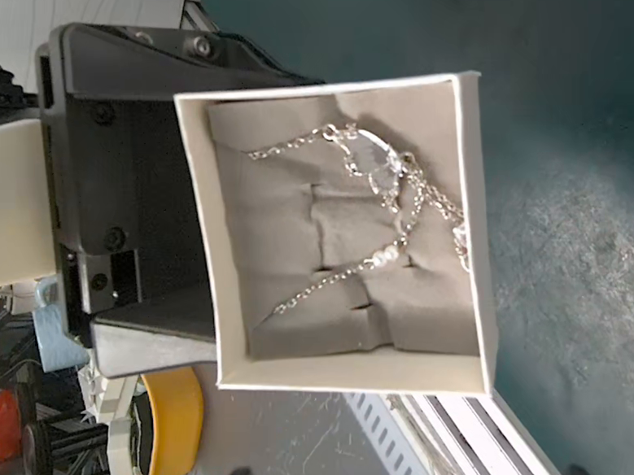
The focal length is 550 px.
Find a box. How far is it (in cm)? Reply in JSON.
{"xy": [382, 370], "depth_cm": 14.4}
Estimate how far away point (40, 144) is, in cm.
17.1
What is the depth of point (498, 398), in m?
0.349
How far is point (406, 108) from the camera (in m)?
0.136
